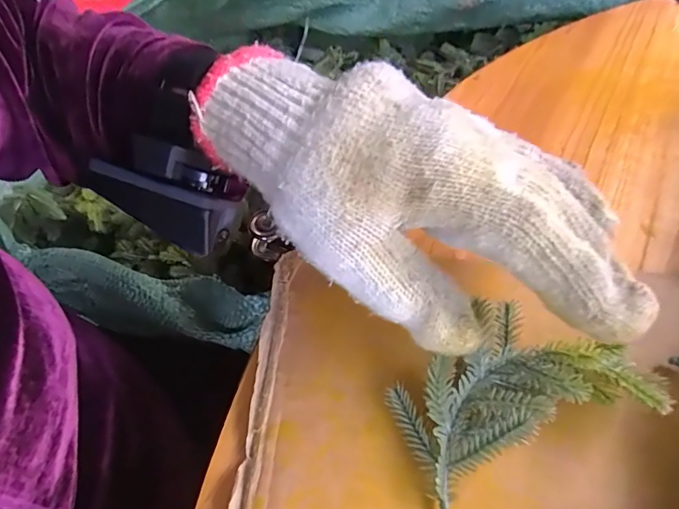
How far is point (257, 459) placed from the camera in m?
0.183

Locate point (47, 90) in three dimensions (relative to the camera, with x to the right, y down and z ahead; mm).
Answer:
(-145, -81, 229)

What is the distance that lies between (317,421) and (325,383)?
1.7 centimetres

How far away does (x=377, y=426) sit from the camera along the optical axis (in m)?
0.190

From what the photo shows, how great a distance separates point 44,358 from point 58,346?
0.038ft

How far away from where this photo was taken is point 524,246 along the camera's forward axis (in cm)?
15.5

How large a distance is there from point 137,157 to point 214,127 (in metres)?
0.042

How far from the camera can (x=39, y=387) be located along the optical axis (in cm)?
19.0

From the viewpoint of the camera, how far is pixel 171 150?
0.192m

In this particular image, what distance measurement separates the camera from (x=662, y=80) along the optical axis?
14.94 inches

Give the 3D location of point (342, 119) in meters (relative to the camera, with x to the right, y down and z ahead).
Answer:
(0.001, -0.047, 0.166)

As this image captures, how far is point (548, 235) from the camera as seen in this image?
0.508 ft

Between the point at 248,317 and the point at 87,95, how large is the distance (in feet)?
0.455

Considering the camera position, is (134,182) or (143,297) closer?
(134,182)

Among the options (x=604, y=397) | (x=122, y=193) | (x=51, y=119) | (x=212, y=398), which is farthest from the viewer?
(x=212, y=398)

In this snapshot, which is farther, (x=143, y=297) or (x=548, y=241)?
(x=143, y=297)

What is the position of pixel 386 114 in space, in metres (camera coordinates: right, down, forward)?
(0.016, -0.048, 0.166)

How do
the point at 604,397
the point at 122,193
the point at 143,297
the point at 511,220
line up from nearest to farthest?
the point at 511,220 < the point at 604,397 < the point at 122,193 < the point at 143,297

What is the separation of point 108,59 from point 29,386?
15.3cm

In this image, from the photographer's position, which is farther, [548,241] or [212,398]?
[212,398]

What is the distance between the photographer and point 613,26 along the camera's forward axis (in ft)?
1.442

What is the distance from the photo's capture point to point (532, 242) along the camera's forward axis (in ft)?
0.506

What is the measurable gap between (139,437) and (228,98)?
0.226m
